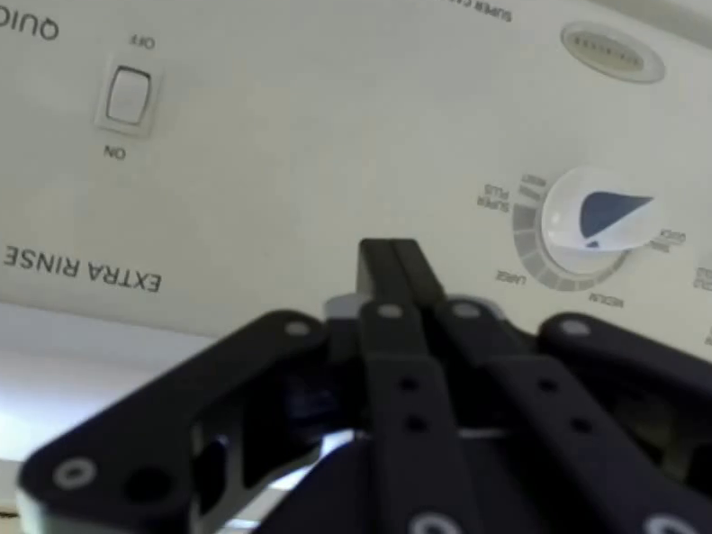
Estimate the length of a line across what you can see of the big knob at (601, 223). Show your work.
Actual size ≈ 3.4 cm
Endpoints: (568, 172), (621, 255)
Apparent size = sqrt((621 - 568)^2 + (255 - 172)^2) = 98 px
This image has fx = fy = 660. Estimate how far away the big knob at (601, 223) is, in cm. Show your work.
Depth = focal length * actual size / apparent size = 660 * 3.4 / 98 = 22.9 cm
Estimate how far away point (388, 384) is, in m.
0.097
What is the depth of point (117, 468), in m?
0.086
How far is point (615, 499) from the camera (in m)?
0.073
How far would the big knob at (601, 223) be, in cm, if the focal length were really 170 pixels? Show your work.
Depth = focal length * actual size / apparent size = 170 * 3.4 / 98 = 5.9 cm
